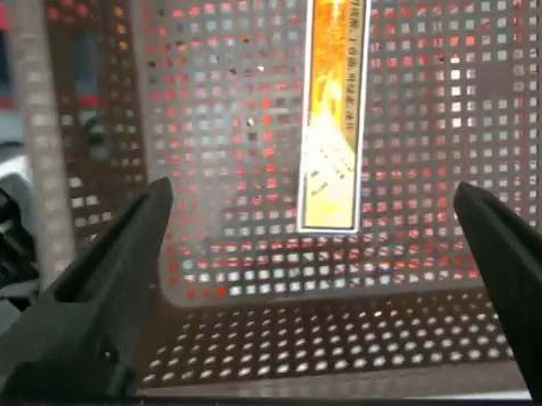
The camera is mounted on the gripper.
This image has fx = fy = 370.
Q: What's the depth to the surface at (229, 114)?
[A] 26.3 centimeters
[B] 49.1 centimeters
A: A
Q: How far from the camera would you say the surface at (85, 93) is?
[A] 31.3 centimeters
[B] 21.8 centimeters
A: B
Q: From the camera, how far is the orange box at (333, 113)?
[A] 12.0 centimeters
[B] 25.3 centimeters
[C] 5.7 centimeters
A: B
Q: Looking at this photo, what's the depth of the surface at (86, 56)?
[A] 8.0 centimeters
[B] 13.3 centimeters
[C] 22.1 centimeters
A: C
